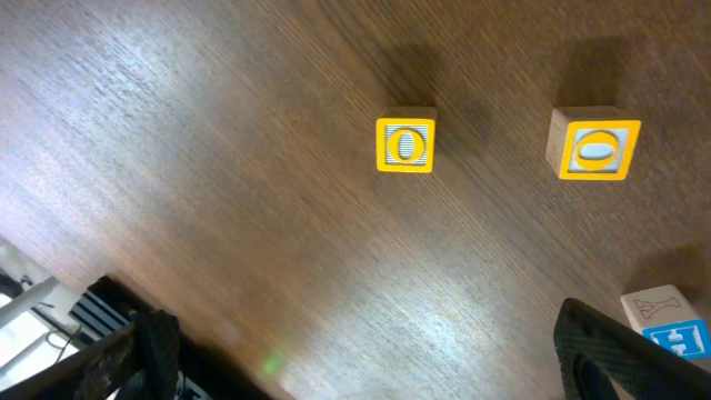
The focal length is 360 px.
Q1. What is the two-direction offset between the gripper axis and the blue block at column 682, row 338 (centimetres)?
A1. It's 19.0 centimetres to the right and 9.0 centimetres down.

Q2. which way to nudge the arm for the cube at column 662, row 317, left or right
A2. Right!

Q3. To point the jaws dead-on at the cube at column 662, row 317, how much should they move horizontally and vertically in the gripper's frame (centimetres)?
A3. To line the gripper up with the cube at column 662, row 317 in its own frame, it should move 18.2 centimetres to the right and 8.3 centimetres down.

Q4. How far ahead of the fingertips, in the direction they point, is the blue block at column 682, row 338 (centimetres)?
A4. Approx. 8.1 centimetres.

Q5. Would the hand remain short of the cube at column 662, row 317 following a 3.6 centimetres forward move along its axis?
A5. Yes

